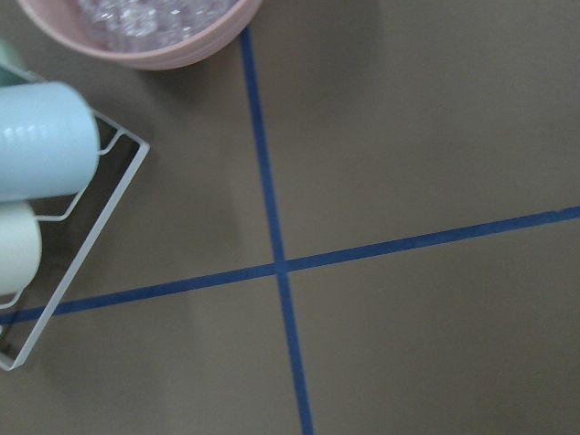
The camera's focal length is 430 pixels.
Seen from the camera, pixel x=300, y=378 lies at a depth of 14.2 inches.
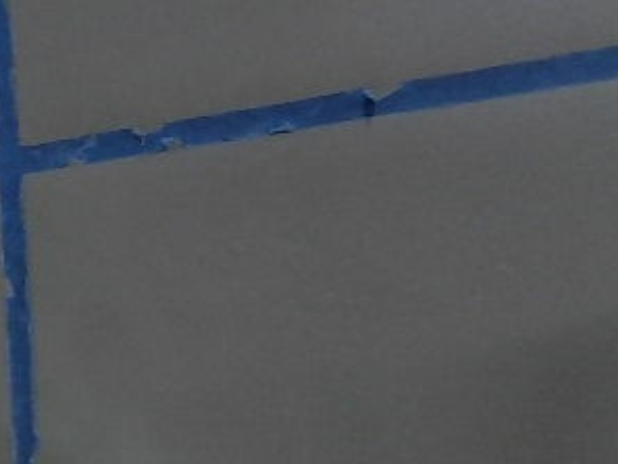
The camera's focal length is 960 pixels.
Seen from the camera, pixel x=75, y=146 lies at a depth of 13.0 inches.
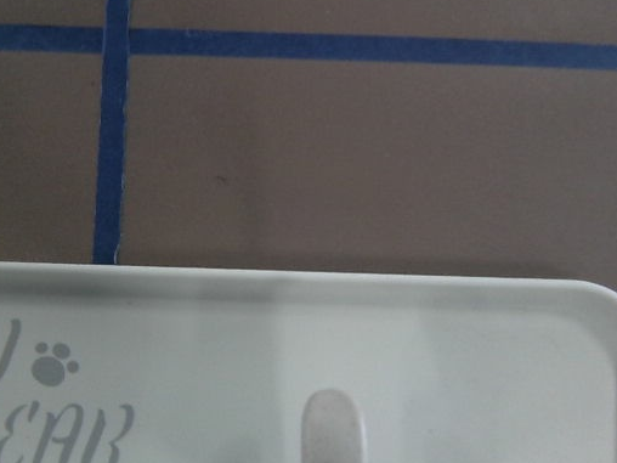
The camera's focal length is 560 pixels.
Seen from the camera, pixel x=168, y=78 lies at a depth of 8.3 inches.
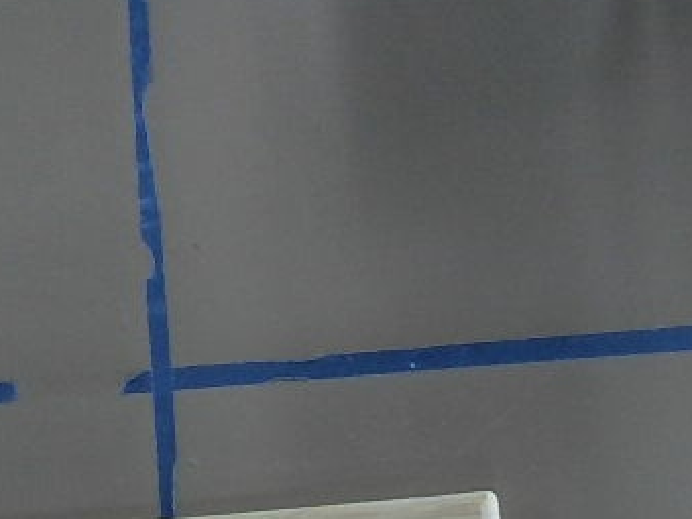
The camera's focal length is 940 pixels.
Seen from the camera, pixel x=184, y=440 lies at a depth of 16.3 inches.
